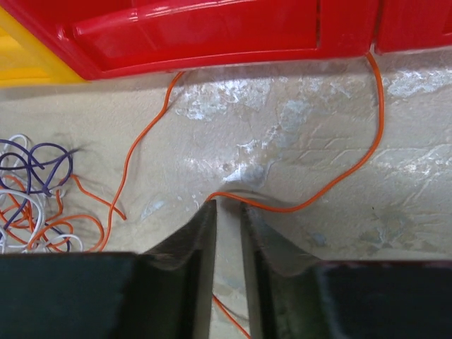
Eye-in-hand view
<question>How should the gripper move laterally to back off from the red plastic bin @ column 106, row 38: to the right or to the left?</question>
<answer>Right</answer>
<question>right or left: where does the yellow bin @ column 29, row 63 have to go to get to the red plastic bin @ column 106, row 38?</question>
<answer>Right</answer>
